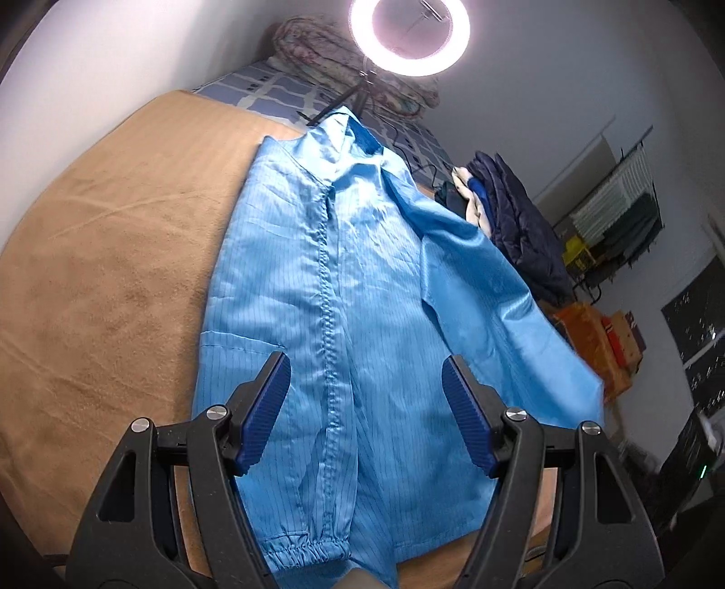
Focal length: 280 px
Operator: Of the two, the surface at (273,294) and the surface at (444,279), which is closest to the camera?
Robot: the surface at (273,294)
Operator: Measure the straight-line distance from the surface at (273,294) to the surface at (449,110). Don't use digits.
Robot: one hundred sixty-five centimetres
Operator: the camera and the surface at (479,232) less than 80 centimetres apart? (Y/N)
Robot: Y
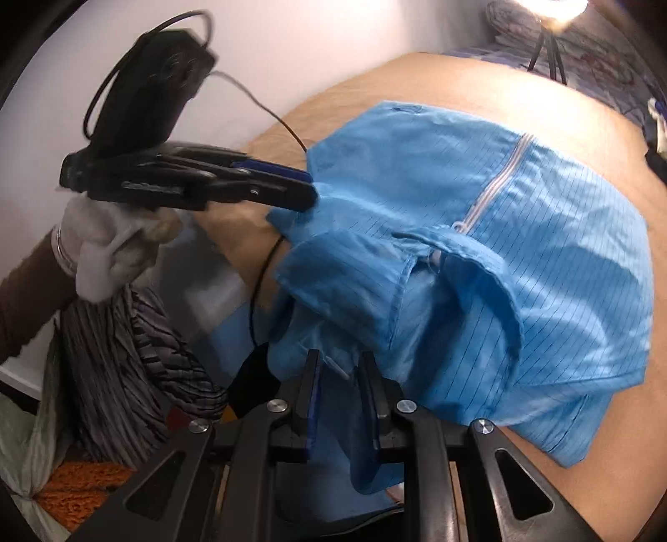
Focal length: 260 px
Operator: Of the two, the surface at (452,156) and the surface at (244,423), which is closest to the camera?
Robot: the surface at (244,423)
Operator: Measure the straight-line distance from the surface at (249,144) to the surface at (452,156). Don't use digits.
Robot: forty-one centimetres
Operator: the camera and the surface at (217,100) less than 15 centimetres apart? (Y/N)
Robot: N
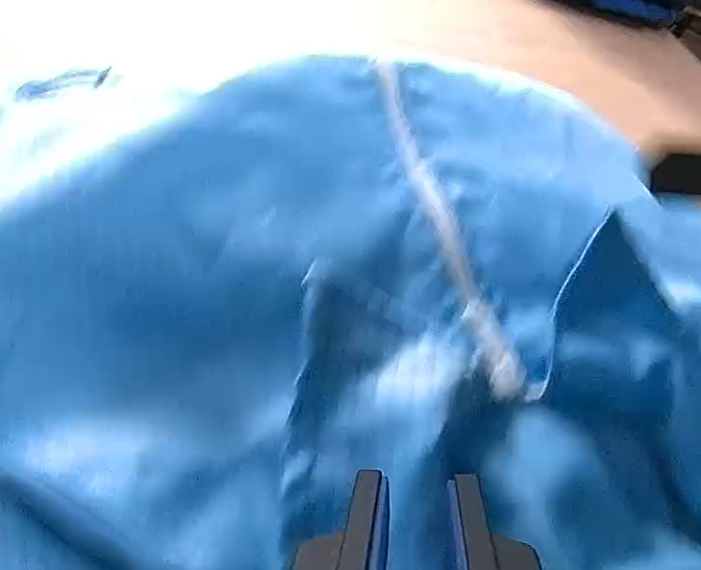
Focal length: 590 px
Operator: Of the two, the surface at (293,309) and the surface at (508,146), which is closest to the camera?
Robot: the surface at (293,309)
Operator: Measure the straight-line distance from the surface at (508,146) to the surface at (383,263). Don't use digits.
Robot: ten centimetres
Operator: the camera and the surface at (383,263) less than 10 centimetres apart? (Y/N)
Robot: N
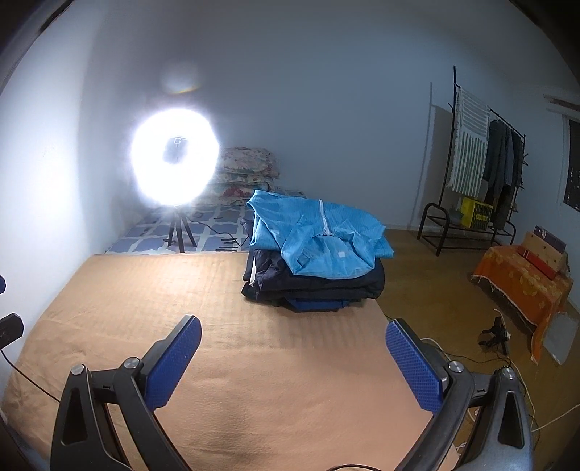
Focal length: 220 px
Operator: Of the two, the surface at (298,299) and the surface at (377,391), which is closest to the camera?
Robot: the surface at (377,391)
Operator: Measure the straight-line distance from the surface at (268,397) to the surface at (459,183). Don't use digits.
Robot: two hundred twenty-three centimetres
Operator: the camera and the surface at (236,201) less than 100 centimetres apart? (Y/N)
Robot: N
